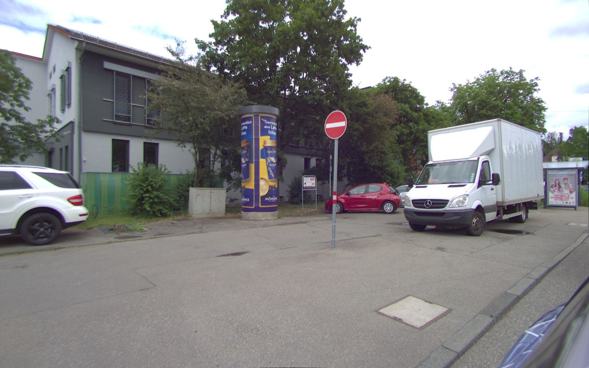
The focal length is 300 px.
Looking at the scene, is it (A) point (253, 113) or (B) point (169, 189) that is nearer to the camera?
(A) point (253, 113)

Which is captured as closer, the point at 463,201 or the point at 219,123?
the point at 463,201

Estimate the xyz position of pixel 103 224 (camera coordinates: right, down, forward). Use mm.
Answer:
(-6044, 1380, 9830)

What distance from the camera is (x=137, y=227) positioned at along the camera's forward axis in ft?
30.9

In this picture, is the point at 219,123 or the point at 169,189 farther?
the point at 169,189

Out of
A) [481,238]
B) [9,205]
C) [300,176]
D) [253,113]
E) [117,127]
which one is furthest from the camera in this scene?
[300,176]

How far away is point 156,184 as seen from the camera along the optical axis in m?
11.7

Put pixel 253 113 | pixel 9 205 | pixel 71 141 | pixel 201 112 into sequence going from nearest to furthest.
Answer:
1. pixel 9 205
2. pixel 253 113
3. pixel 201 112
4. pixel 71 141

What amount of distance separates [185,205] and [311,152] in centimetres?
1066

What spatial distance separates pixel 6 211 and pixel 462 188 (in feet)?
36.3

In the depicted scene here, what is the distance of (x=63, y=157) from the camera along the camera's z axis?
1540 cm

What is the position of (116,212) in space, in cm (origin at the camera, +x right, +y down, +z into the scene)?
(-692, 121, 1209)

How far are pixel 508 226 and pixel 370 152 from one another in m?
9.68

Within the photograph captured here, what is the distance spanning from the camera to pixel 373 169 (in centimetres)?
2136

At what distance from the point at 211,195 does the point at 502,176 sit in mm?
10395

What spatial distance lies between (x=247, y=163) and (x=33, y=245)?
6542mm

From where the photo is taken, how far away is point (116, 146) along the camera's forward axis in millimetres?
18076

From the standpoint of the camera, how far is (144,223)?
10498 mm

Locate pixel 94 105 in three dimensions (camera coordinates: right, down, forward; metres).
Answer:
(-9.33, -3.40, 14.46)

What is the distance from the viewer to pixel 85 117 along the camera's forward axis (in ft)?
46.6

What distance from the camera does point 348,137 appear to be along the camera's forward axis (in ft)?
60.1

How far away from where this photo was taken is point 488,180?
9.15 metres

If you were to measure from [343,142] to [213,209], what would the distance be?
11.0 meters
